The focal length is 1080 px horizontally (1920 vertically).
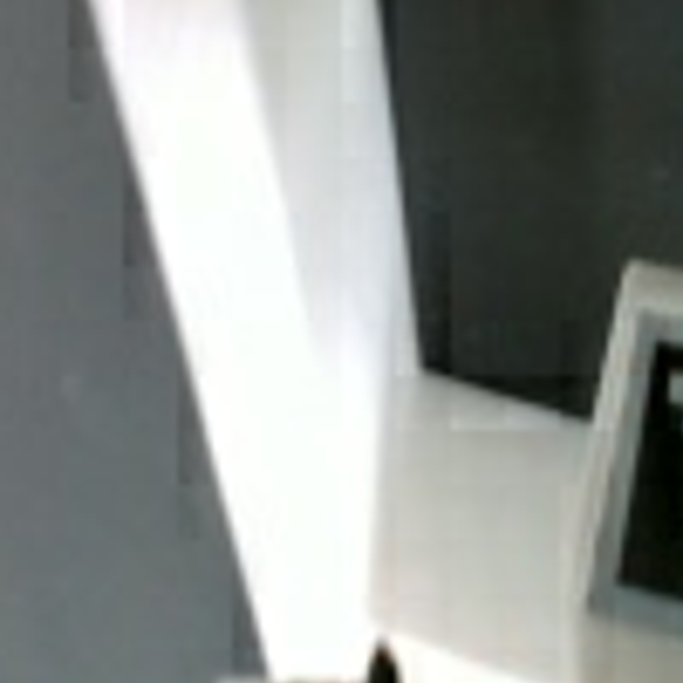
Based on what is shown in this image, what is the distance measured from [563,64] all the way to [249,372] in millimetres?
50

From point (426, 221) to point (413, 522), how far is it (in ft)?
0.098

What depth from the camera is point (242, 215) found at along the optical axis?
0.137 meters

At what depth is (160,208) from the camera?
0.142 metres

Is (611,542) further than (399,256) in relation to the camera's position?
No

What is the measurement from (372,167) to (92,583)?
5.89 inches

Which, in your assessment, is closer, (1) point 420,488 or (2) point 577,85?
(2) point 577,85

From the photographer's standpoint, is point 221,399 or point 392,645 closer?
point 221,399

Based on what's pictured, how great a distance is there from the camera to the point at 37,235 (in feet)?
0.721

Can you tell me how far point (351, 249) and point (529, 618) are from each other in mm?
47

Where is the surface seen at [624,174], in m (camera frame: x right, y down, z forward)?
(0.041, -0.013, 0.152)

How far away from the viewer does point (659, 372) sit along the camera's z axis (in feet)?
0.311

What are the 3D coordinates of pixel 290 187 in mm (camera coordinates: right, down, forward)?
(-6, -11, 136)

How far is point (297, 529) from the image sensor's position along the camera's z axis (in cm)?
16.8

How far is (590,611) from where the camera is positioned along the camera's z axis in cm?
9.0

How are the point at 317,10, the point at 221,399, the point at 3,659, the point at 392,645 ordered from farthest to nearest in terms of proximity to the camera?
the point at 3,659 → the point at 392,645 → the point at 221,399 → the point at 317,10

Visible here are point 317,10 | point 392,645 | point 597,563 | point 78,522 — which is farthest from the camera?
point 78,522

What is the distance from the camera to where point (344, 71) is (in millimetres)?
148

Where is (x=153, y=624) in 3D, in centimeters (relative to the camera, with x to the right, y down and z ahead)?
(-4.6, 3.9, 28.5)

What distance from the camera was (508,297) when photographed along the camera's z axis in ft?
0.571

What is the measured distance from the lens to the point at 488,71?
15.3 cm

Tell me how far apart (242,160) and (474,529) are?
0.218 ft
